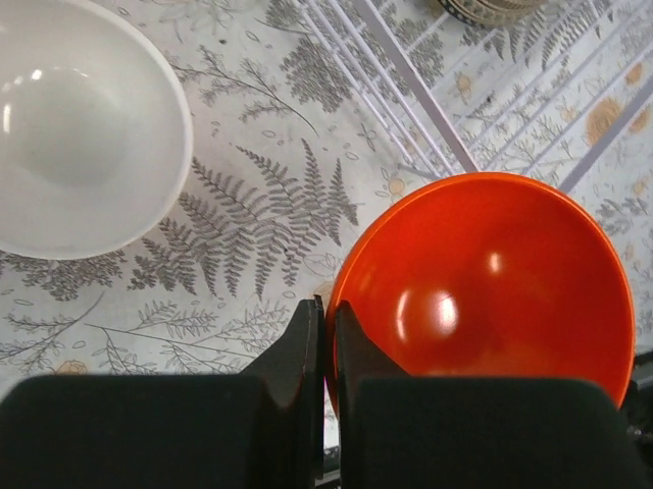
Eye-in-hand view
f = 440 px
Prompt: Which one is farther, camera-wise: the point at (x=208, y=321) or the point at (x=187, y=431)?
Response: The point at (x=208, y=321) is deeper.

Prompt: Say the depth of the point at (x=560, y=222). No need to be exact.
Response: Somewhere near 6 inches.

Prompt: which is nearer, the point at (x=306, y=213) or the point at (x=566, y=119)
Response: Pretty sure it's the point at (x=306, y=213).

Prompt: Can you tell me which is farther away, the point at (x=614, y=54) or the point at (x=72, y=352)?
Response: It's the point at (x=614, y=54).

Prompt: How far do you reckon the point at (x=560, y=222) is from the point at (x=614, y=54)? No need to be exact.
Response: Close to 13 inches.

